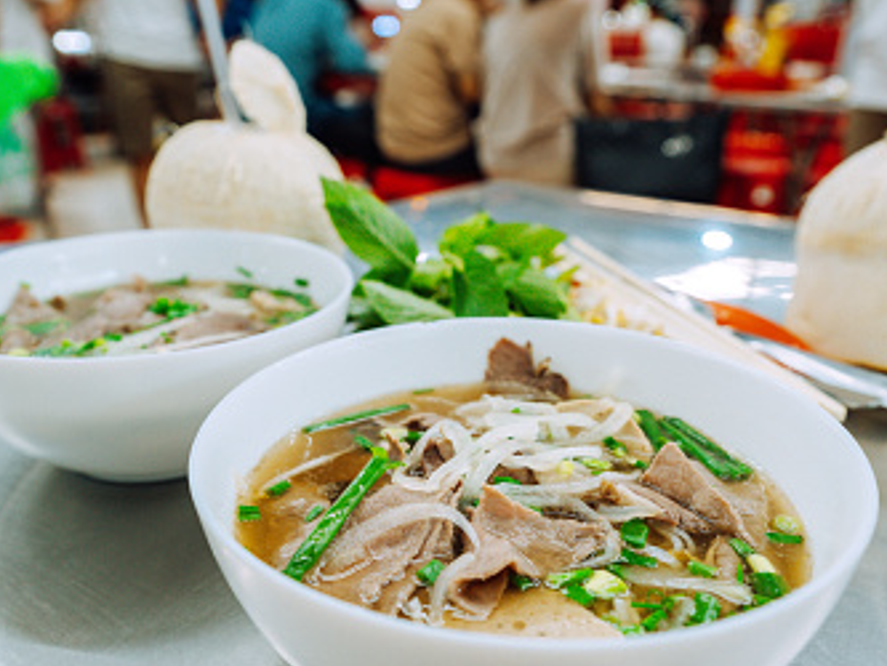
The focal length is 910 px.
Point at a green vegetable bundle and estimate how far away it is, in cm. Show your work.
Position in the image: (451, 273)
Opposite edges: (347, 246), (568, 289)
Size in the image = √((568 − 347)² + (289 − 246)²) = 225 px
Physical size ≈ 9.9 cm
Distance = focal length × physical size ÷ size in the image = 910 × 9.9 ÷ 225 = 40.0 cm
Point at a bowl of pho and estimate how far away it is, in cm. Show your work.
Position in the image: (531, 528)
Opposite edges: (195, 502), (861, 555)
Size in the image = √((861 − 195)² + (555 − 502)²) = 668 px
Physical size ≈ 19.9 cm
Distance = focal length × physical size ÷ size in the image = 910 × 19.9 ÷ 668 = 27.1 cm
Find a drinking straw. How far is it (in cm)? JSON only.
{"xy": [209, 9], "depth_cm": 48.0}
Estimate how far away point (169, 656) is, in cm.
28.0
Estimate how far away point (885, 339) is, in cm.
40.8
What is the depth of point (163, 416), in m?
0.315
